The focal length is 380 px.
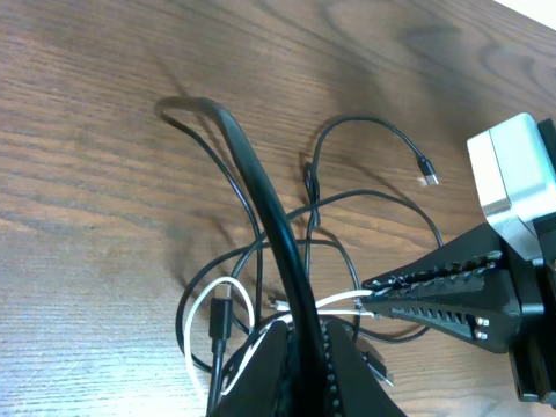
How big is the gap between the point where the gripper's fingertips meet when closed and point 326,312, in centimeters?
28.0

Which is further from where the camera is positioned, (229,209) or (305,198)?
(305,198)

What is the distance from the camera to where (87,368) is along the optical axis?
0.947ft

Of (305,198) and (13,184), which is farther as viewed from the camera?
(305,198)

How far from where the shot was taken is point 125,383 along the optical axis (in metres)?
0.297

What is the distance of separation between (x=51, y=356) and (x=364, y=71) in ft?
1.253

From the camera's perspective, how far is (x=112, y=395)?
29.3 cm

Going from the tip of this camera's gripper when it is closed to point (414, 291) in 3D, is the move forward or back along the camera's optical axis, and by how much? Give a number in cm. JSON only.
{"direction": "forward", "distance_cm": 9.5}

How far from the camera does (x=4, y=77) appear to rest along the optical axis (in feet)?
0.930

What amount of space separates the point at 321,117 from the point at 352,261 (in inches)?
5.87

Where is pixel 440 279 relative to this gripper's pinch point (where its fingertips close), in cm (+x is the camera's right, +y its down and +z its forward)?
(7.5, 0.2, 8.8)

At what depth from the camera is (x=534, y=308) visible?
5.96 inches

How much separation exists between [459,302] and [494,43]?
0.467 meters

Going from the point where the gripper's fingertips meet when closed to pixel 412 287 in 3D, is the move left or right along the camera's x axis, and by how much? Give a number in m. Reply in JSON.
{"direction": "right", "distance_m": 0.064}

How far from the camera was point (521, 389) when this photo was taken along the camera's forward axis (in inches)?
6.68

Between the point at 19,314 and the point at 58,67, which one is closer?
the point at 19,314

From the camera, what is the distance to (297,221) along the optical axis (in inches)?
14.21

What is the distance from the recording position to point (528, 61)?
51.5 cm

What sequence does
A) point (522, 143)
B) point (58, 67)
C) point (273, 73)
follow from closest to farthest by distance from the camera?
point (522, 143) → point (58, 67) → point (273, 73)

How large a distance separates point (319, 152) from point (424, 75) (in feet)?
0.594

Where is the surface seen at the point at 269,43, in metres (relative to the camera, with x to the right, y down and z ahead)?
(-0.008, -0.159, 0.363)

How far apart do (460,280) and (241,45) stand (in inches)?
11.20

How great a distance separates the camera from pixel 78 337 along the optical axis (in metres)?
0.288

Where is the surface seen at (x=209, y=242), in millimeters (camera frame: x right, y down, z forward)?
(-58, 29, 328)

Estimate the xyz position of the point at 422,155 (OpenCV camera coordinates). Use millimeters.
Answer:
(166, -61, 421)

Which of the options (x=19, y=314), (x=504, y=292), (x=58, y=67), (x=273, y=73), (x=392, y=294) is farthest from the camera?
(x=273, y=73)

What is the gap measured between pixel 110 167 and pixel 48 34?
0.356 ft
